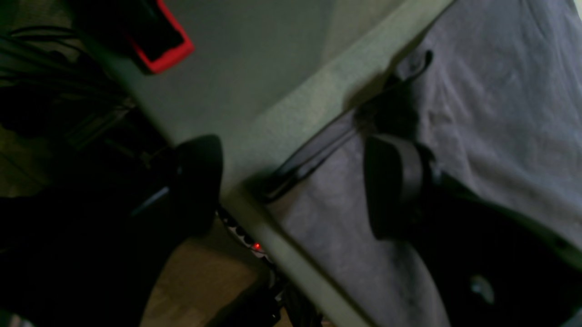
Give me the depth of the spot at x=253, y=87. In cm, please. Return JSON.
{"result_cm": 15.6}
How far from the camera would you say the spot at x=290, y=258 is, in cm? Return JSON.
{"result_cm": 17.0}
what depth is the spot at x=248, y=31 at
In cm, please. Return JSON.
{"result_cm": 15.3}
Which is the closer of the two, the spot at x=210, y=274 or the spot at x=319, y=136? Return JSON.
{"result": "spot at x=319, y=136"}
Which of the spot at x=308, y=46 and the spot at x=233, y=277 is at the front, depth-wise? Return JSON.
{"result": "spot at x=308, y=46"}
